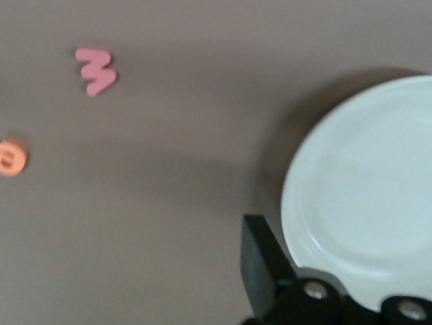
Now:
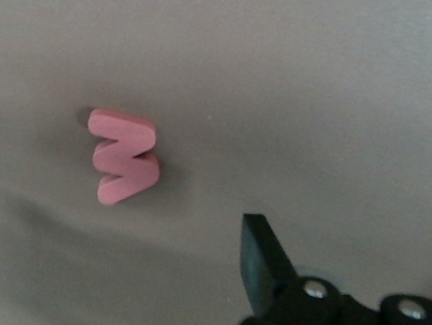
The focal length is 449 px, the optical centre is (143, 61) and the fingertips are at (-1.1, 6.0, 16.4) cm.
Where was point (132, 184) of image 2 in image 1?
[102, 83]
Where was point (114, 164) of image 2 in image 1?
[91, 74]
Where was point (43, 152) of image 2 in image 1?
[52, 74]
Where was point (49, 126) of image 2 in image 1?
[55, 59]
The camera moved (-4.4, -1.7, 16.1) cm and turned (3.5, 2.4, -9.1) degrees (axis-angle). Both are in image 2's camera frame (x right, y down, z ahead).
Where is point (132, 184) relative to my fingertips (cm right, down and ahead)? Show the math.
Match in image 1: (102, 83)
Lens distortion: small
With the camera's turn undone = (102, 83) rotated by (-3.5, -2.4, 9.1) degrees = (78, 102)
Shift in y = 102 - 184 = -82 px
Pixels from centre = 102 - 61 = 41 px
Depth = (focal length * move down - pixels from centre * move ahead) / shift = (449 * (-1.7) - 41 * 16.1) / (-82) = (-763.3 - 660.1) / (-82) = -1423.4 / (-82) = 17.4 cm
Right of the camera = (x - centre x) * depth / focal length = (132 - 143) * 17.4 / 449 = -0.4 cm
Down from the camera = (y - centre y) * depth / focal length = (184 - 61) * 17.4 / 449 = 4.8 cm
Offset = (right, down, depth) - fingertips = (-0.4, 4.8, 17.4) - (-1.1, 6.0, 16.4) = (0.7, -1.2, 1.0) cm
Is that point where the fingertips would close? maybe
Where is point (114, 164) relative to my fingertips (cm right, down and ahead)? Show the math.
Match in image 1: (91, 74)
Lens distortion: small
With the camera's turn undone = (91, 74) rotated by (-3.5, -2.4, 9.1) degrees = (68, 92)
Shift in y = 92 - 164 = -72 px
Pixels from centre = 92 - 61 = 31 px
Depth = (focal length * move down - pixels from centre * move ahead) / shift = (449 * (-1.7) - 31 * 16.1) / (-72) = (-763.3 - 499.1) / (-72) = -1262.4 / (-72) = 17.5 cm
Right of the camera = (x - centre x) * depth / focal length = (114 - 143) * 17.5 / 449 = -1.1 cm
Down from the camera = (y - centre y) * depth / focal length = (164 - 61) * 17.5 / 449 = 4.0 cm
Offset = (right, down, depth) - fingertips = (-1.1, 4.0, 17.5) - (-1.1, 6.0, 16.4) = (0.0, -2.0, 1.1) cm
Is that point where the fingertips would close? no
